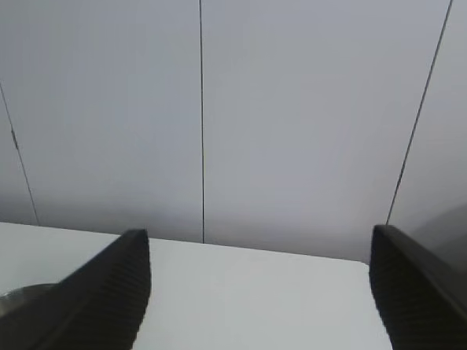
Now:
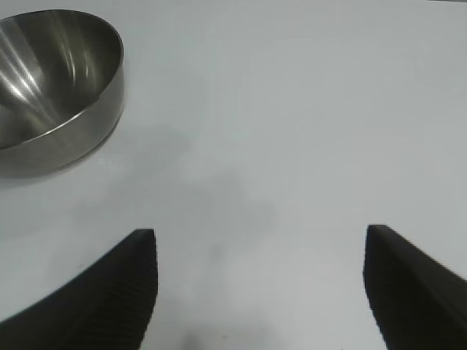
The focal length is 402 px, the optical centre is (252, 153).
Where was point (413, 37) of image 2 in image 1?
[306, 294]
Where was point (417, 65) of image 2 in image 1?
[309, 324]
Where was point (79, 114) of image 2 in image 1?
out of view
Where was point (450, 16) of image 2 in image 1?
[333, 273]
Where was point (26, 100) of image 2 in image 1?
out of view
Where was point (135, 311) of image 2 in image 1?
on the gripper
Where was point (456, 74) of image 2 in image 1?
[336, 332]
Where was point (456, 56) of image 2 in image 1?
[336, 314]
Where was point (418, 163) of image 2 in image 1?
out of view
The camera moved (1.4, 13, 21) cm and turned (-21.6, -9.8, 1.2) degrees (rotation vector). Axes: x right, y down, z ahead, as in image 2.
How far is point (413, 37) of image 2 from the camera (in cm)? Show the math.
Match in image 1: (306, 294)
Lens distortion: small
Without the rotation = (306, 294) rotated by (21.6, 9.8, -1.2) degrees = (375, 137)
Disparity in y = 137 - 37 = 100 px
Pixels from centre = 137 - 153 = -16 px
Depth = (focal length · move down - pixels from centre · move ahead) / disparity = (402 · 13 - (-16) · 21) / 100 = (5226 - (-336)) / 100 = 5562 / 100 = 55.6 cm
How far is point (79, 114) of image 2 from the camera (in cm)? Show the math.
Match in image 1: out of view, so can't triangulate
Estimated depth ≈ 33.0 cm
